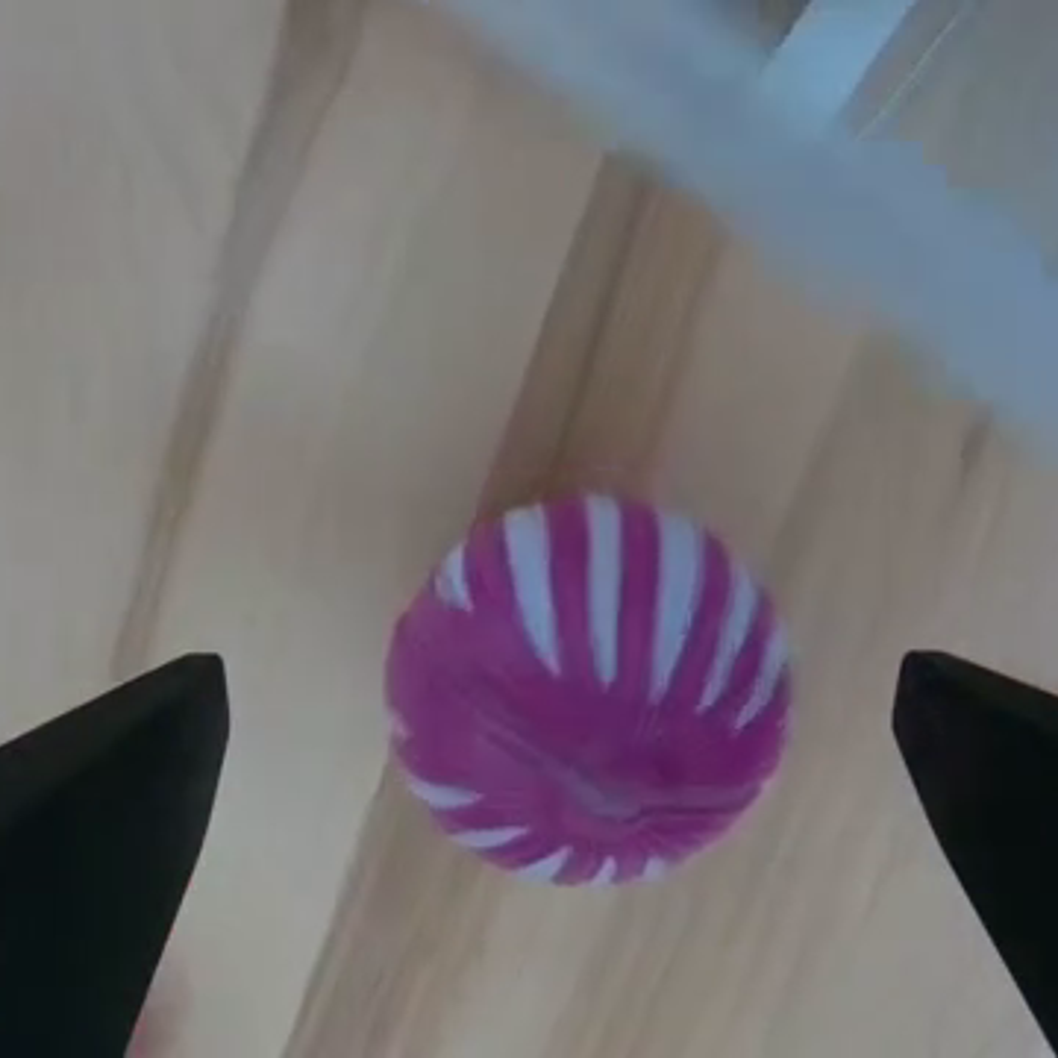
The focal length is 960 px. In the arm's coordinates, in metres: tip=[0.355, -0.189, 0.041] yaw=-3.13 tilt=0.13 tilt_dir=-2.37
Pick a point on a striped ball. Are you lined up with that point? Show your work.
Striped ball: pixel (589, 648)
Spot straight below the gripper: (552, 656)
Offset right in the image ≈ 0.005 m
Offset up in the image ≈ 0.001 m
Image right, in the arm's axes = (cos(yaw), sin(yaw)) = (cos(-3.13), sin(-3.13)) = (-1.000, -0.012)
Image up, in the arm's axes = (-sin(yaw), cos(yaw)) = (0.012, -1.000)
Move = offset right × image right + offset up × image up = 0.005 × (-1.000, -0.012) + 0.001 × (0.012, -1.000) = (-0.005, -0.001) m
Goal = tip + move = (0.355, -0.189) + (-0.005, -0.001) = (0.350, -0.190) m
Length of the move = √((-0.005)² + (-0.001)²) = 0.005 m
Lined up (within 0.02 m)? 0.005 < 0.02, so yes
